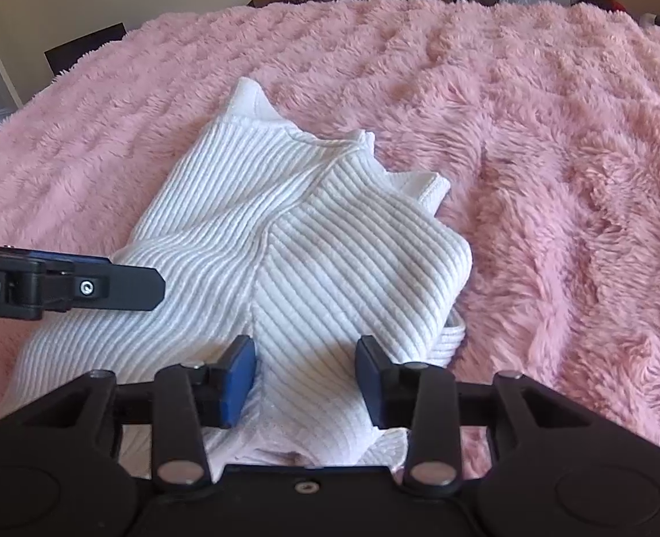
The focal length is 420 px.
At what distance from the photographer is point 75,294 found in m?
0.133

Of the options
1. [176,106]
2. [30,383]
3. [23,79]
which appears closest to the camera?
[30,383]

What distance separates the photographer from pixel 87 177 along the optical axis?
0.360 metres

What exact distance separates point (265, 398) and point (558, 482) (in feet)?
0.332

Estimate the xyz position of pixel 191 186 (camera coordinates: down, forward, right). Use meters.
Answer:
(-0.053, 0.267, -0.091)

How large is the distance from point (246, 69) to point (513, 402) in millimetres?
487

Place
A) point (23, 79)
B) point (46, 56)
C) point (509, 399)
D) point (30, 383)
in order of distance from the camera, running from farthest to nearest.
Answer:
point (23, 79) > point (46, 56) > point (30, 383) > point (509, 399)

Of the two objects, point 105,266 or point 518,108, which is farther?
point 518,108

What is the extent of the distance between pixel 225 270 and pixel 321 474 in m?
0.139

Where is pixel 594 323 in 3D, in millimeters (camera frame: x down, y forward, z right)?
(28, 179, 129)

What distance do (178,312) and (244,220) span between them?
0.245ft

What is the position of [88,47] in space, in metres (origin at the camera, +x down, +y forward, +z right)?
(-1.098, 1.681, -1.202)

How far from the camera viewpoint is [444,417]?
74mm

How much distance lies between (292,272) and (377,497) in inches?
5.49

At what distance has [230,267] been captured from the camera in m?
0.190

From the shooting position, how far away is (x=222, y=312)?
171 mm

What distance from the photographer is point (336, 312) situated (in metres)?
0.172

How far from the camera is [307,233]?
208 mm

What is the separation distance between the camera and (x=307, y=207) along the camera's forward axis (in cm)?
22.4

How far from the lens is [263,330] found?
16.4 centimetres

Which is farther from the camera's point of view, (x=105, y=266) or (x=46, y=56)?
(x=46, y=56)

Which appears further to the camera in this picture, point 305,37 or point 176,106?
point 305,37

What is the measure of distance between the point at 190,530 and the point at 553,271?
7.95 inches
